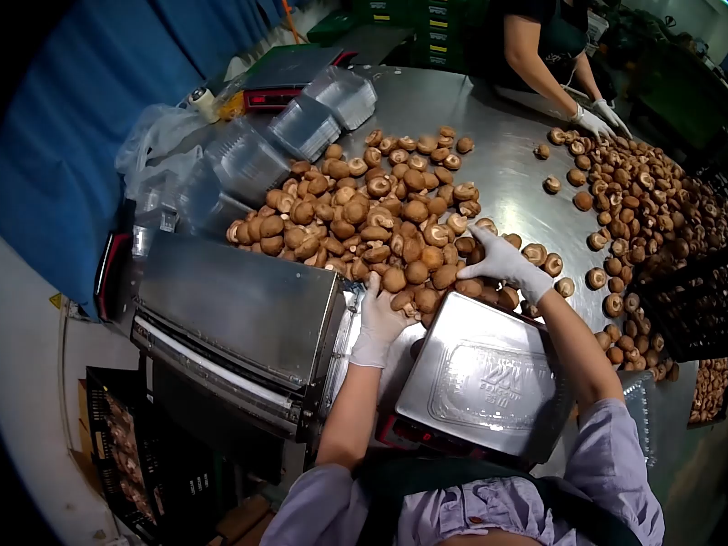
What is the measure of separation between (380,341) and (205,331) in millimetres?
323

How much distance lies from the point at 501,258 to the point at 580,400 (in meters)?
0.261

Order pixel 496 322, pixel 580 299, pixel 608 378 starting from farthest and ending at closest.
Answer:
pixel 580 299
pixel 496 322
pixel 608 378

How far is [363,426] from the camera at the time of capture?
38.6 centimetres

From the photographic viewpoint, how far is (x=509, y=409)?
364 mm

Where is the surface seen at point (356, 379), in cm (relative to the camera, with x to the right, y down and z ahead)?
(-1.5, 17.1, 42.7)

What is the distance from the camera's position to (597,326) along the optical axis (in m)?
0.449

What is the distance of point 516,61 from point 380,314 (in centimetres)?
68.4

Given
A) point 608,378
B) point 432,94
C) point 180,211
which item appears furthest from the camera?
point 432,94

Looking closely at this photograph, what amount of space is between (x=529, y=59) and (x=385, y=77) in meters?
0.466

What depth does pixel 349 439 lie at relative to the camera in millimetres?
367

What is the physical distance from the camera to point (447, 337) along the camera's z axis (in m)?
0.415

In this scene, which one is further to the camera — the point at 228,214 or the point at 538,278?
the point at 228,214

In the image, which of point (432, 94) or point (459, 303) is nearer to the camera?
point (459, 303)

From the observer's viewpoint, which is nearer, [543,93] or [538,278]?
[538,278]

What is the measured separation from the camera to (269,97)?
720 millimetres

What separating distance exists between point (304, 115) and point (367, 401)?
0.666 meters

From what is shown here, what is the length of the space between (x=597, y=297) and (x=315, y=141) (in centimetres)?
75.9

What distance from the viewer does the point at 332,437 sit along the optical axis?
36.8 centimetres

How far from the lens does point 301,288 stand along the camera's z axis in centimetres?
41.8

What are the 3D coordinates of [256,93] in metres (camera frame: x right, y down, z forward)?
(-0.375, -0.583, 0.735)

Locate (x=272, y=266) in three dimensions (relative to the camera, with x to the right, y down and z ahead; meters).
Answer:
(-0.148, -0.011, 0.434)

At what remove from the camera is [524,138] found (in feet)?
1.990
